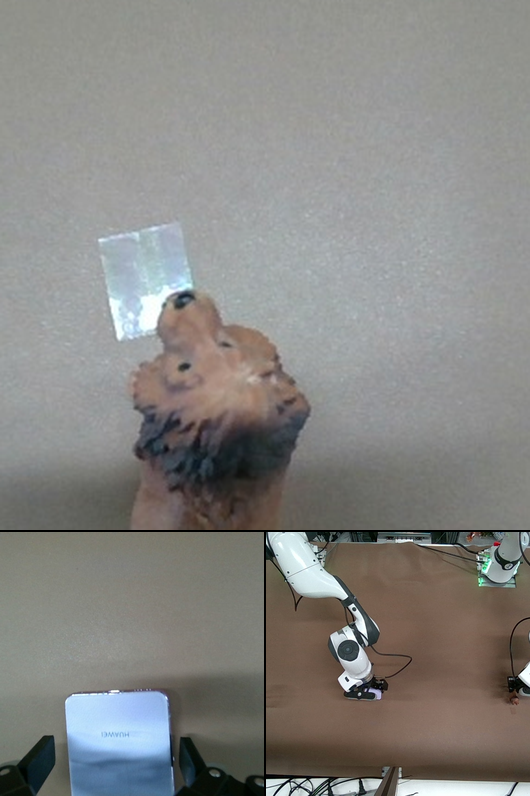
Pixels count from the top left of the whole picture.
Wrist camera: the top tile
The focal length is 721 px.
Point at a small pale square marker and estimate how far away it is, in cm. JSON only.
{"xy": [147, 280], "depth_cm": 19.9}
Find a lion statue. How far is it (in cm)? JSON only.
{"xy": [206, 495], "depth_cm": 12.7}
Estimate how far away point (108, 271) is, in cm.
19.9
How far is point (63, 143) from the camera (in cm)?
20.2
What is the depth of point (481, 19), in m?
0.210
